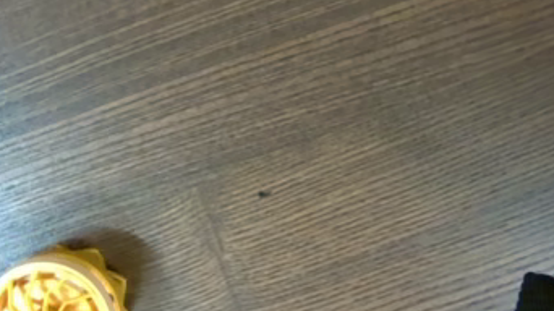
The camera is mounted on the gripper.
### If I'm looking through this camera, how far away is the point at (371, 33)?
Depth: 211 millimetres.

### How much distance lies between the point at (483, 41) and the point at (371, 33), point to point?
The distance is about 45 millimetres.

### How far does the point at (274, 287) lie from the point of view of this shot?
The depth is 224 millimetres.

### How far away does the point at (483, 41) sit from the point where this was shot?
Close to 211 millimetres.

### Checking: how far is the point at (399, 258) from my camera right now?
Estimated at 222 millimetres.

### Tell me how far into the scene the point at (229, 297) sits, measured from the camera.
Roughly 225 millimetres.

### How far does the camera sit from the point at (0, 268)?
The depth is 223 millimetres.

